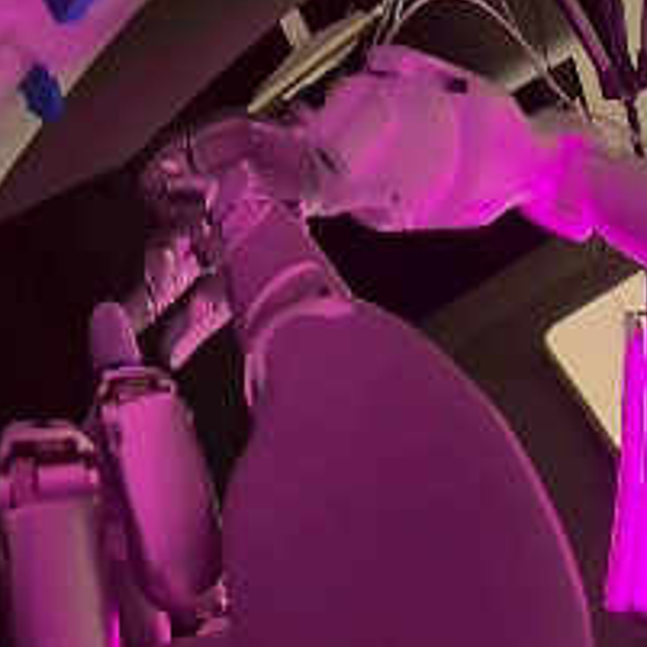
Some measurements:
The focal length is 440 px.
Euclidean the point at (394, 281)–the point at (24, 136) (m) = 3.12
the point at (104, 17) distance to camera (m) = 0.21
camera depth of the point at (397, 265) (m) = 3.24
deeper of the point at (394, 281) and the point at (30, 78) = point at (394, 281)
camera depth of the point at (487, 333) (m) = 2.70
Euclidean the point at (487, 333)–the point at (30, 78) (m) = 2.78
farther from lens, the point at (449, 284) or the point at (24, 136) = point at (449, 284)
